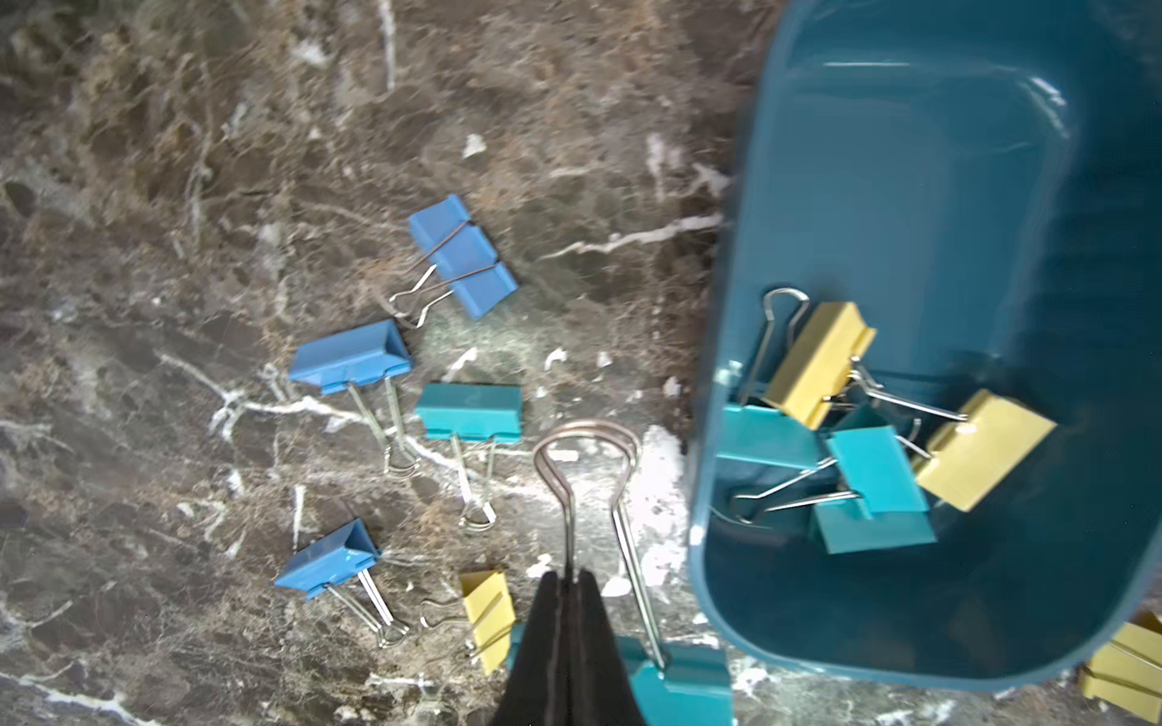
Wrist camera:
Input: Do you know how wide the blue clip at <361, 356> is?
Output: roughly 2.5 cm
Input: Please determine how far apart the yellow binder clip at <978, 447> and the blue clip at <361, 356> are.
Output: About 28.1 cm, straight-line.
